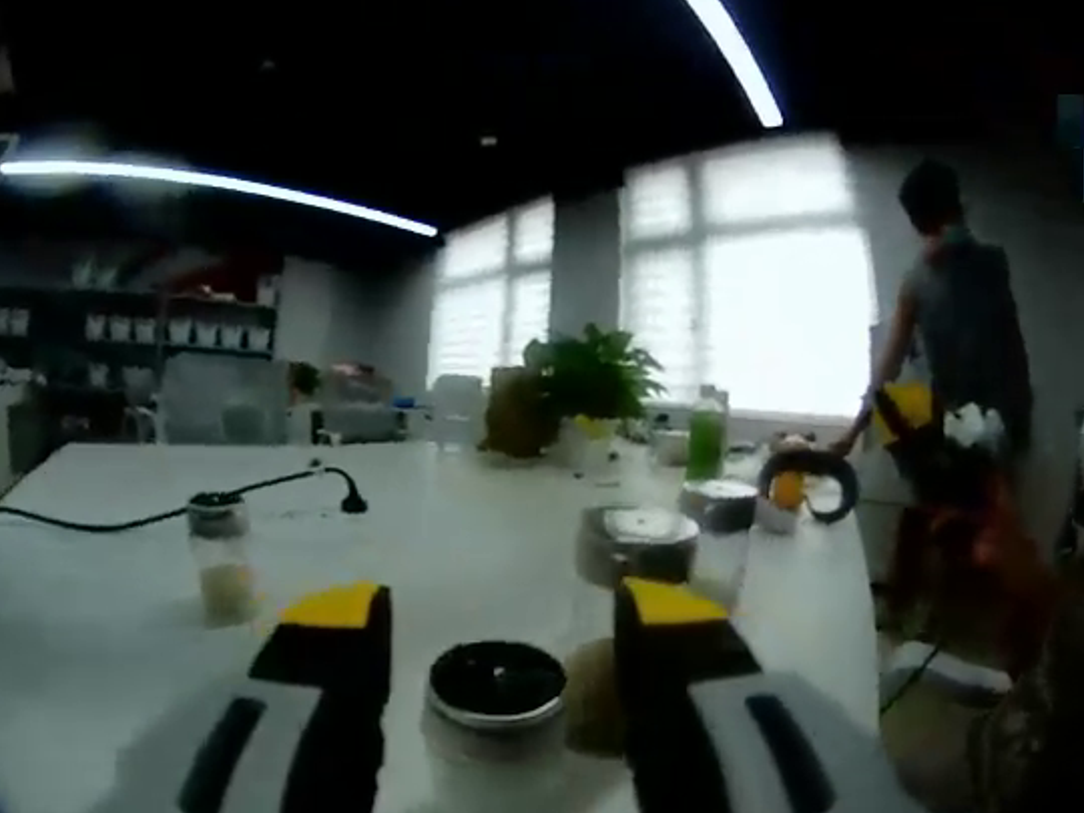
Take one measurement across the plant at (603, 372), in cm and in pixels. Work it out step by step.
Real size ≈ 29.5 cm
Opposite edges: (543, 392), (652, 357)
Apparent size = sqrt((652 - 543)^2 + (392 - 357)^2) = 114 px
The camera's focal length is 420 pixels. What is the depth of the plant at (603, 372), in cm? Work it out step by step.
Depth = focal length * real size / apparent size = 420 * 29.5 / 114 = 108.7 cm
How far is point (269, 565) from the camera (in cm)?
32.7
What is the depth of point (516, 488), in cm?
75.9
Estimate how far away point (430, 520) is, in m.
0.529
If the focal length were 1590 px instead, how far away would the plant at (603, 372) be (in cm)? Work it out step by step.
Depth = focal length * real size / apparent size = 1590 * 29.5 / 114 = 411.4 cm
